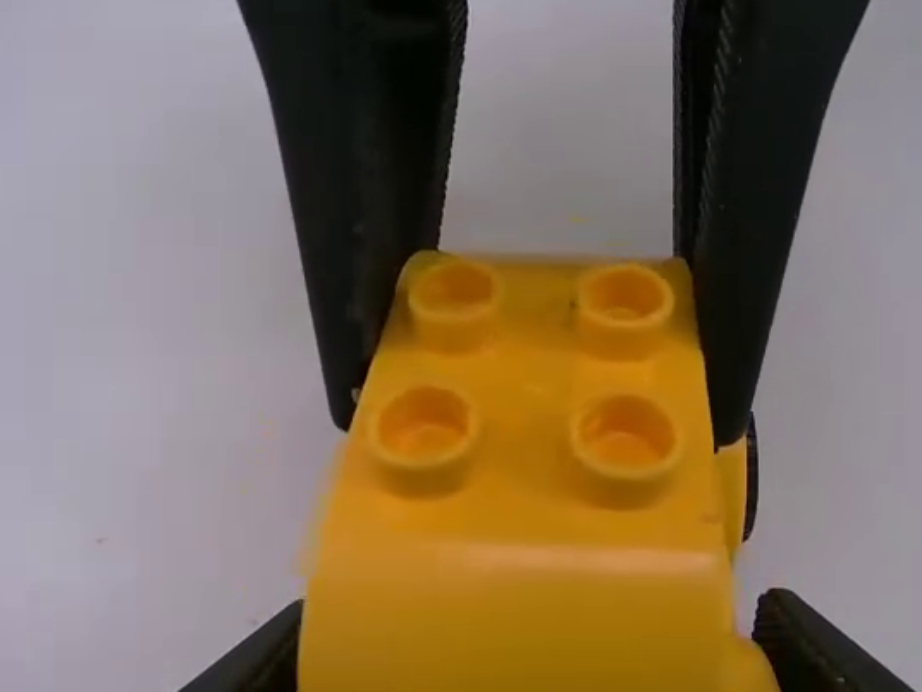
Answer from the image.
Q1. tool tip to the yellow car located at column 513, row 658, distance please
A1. roughly 4.3 cm

